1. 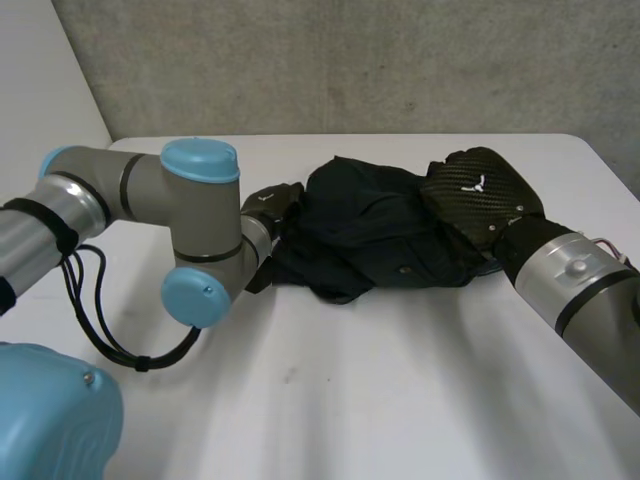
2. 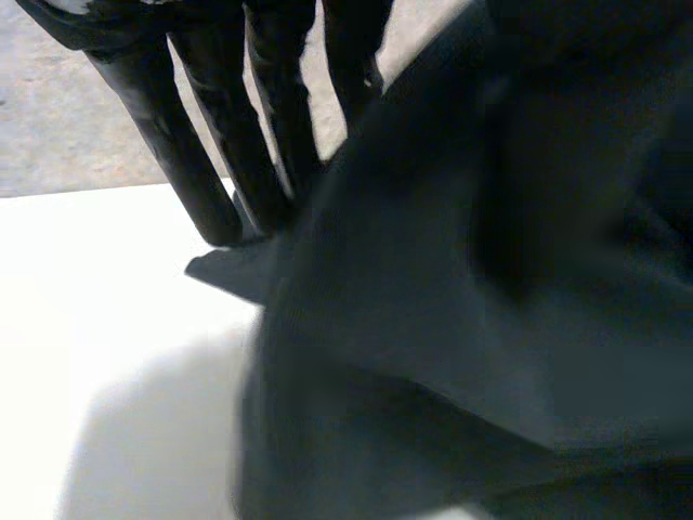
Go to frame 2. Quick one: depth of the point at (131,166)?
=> about 0.516 metres
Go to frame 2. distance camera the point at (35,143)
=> about 0.465 metres
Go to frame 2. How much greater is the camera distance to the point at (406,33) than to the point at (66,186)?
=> about 0.109 metres
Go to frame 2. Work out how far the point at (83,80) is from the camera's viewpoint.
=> about 0.464 metres
